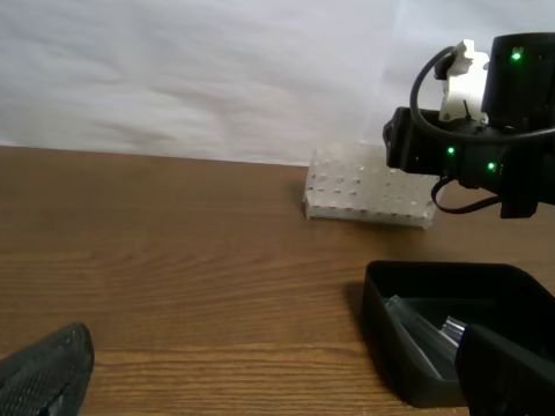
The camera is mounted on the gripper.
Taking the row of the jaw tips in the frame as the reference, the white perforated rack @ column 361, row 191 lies above it.
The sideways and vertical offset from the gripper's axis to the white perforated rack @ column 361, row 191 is 9.2 cm to the right and 12.5 cm down.
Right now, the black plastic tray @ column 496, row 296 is 39.0 cm from the gripper tips.
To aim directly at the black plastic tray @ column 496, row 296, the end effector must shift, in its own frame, down.
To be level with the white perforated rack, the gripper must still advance 38.5 cm.
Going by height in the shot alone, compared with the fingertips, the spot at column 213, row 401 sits lower.
